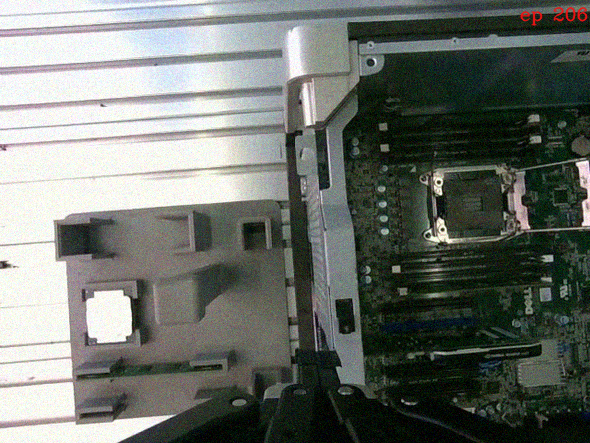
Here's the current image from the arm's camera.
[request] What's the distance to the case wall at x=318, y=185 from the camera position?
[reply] Roughly 22.3 cm from the viewpoint.
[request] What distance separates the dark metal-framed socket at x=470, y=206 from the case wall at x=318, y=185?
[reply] About 21.0 cm.
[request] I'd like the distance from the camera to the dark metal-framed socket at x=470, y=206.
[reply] Depth: 35.9 cm.
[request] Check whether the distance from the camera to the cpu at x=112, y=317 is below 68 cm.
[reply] yep
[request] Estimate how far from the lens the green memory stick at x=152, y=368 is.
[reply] 35.4 cm, roughly.
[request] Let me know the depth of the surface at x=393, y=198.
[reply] Depth: 35.9 cm.
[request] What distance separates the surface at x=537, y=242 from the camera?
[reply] Roughly 36.1 cm.
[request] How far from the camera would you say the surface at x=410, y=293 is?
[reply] It's about 35.5 cm away.
